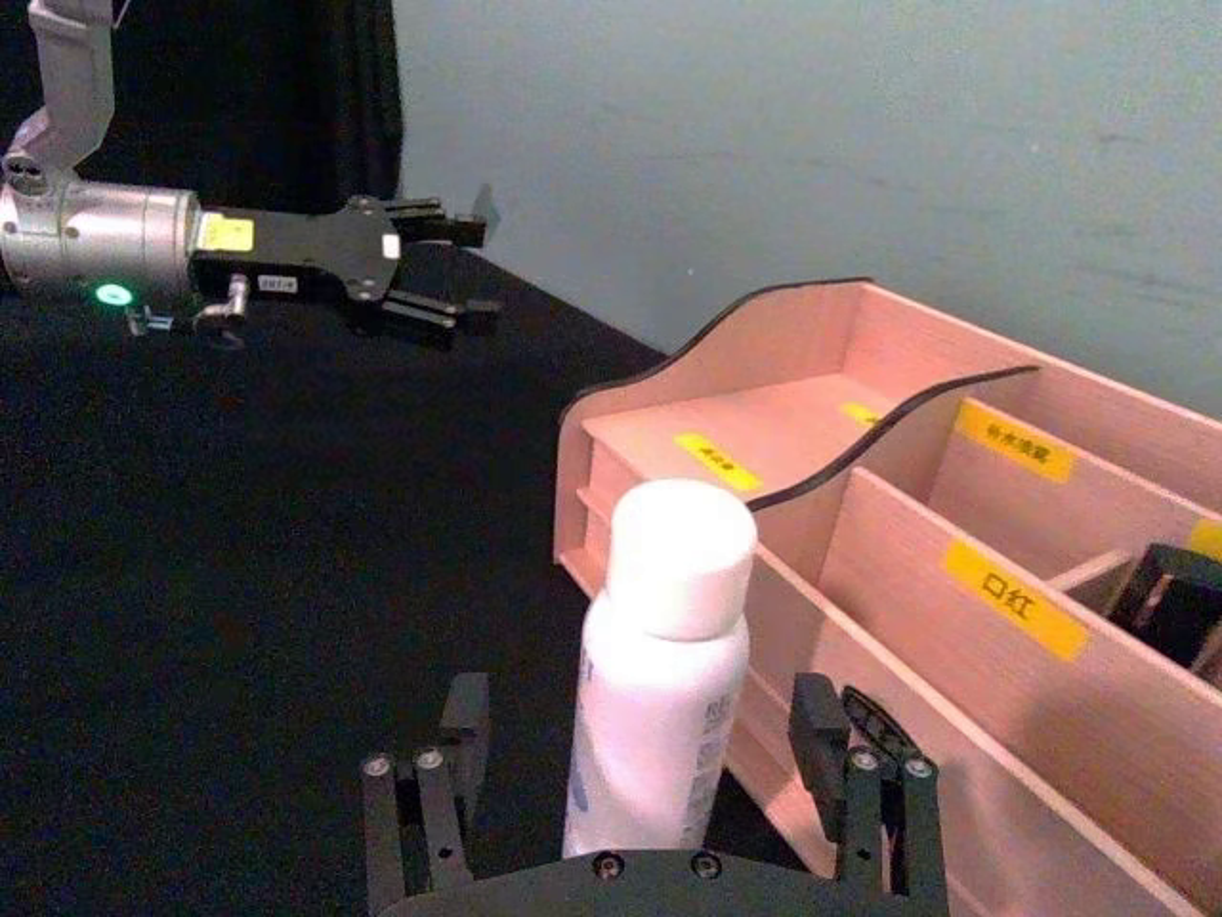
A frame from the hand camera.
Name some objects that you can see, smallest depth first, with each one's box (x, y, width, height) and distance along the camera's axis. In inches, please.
- white plastic bottle: [563, 480, 193, 378]; 7.0 in
- wooden storage box: [556, 281, 666, 634]; 12.9 in

